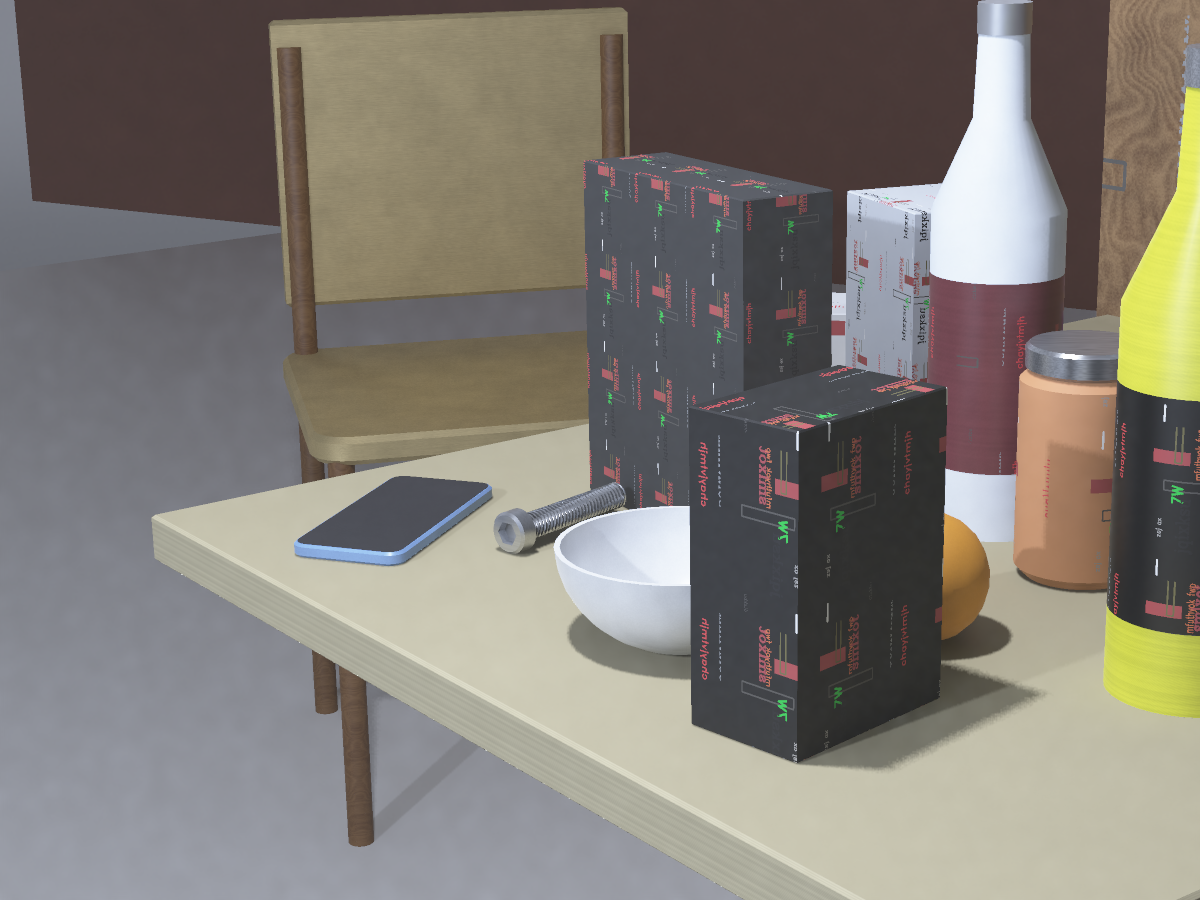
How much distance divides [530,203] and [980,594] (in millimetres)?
1615

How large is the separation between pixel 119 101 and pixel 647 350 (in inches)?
208.78

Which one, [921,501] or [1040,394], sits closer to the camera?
[921,501]

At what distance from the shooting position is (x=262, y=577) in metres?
1.228

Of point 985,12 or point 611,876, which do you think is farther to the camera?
point 611,876

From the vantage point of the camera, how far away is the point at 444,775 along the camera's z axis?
8.381 ft

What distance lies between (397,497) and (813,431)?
45.7 centimetres

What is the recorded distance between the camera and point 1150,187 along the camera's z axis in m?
1.760

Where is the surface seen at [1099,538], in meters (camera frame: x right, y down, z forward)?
(0.264, 0.047, 1.163)

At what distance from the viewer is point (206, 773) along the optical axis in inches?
101.29

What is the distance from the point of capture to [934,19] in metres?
4.903

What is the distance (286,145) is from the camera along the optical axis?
2545 mm

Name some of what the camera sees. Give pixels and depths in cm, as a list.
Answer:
- box (693, 304): 122.6 cm

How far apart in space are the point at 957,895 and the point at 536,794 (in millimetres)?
1680

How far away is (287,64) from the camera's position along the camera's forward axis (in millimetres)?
2517

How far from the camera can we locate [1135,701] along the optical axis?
102.1 cm

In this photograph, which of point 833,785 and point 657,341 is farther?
point 657,341

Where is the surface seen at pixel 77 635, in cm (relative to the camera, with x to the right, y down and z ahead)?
(-71.9, 25.5, 302.3)
